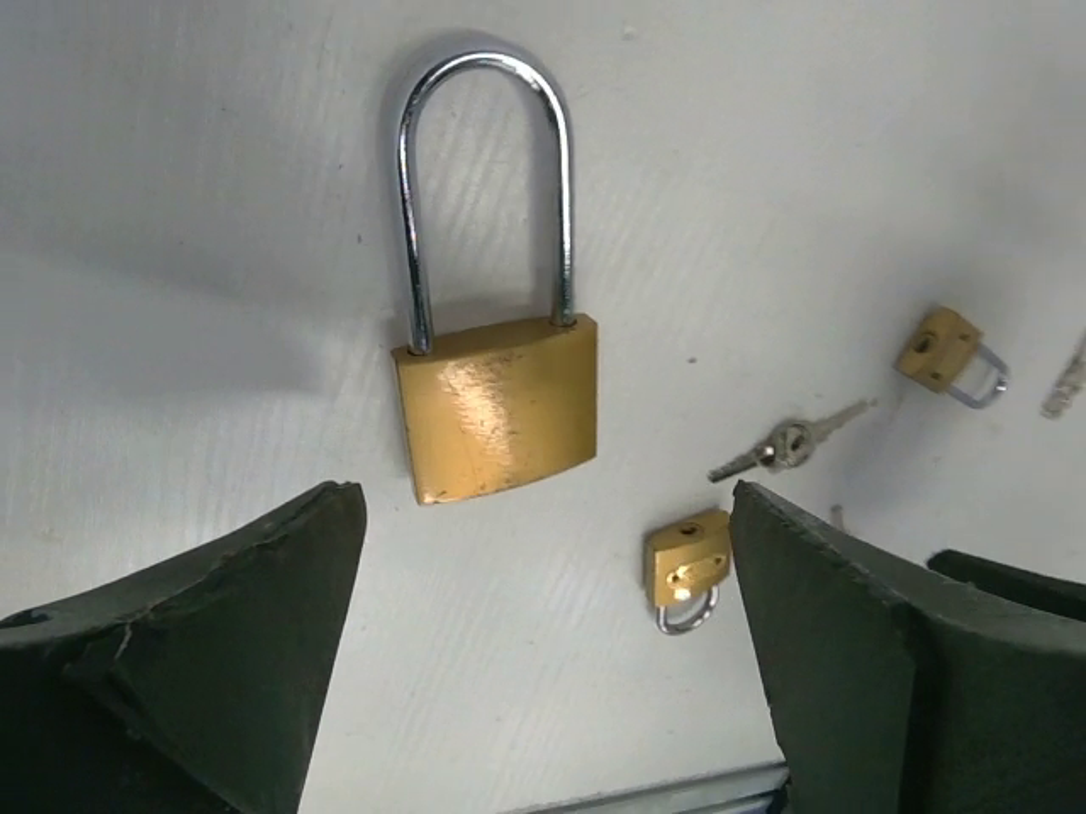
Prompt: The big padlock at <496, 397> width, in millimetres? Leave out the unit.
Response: 45

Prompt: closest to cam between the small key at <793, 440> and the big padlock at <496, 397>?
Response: big padlock

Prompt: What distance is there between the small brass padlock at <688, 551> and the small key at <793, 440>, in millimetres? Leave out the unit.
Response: 61

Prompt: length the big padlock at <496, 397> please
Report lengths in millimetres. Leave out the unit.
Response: 111

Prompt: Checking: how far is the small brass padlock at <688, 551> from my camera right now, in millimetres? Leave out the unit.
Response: 251

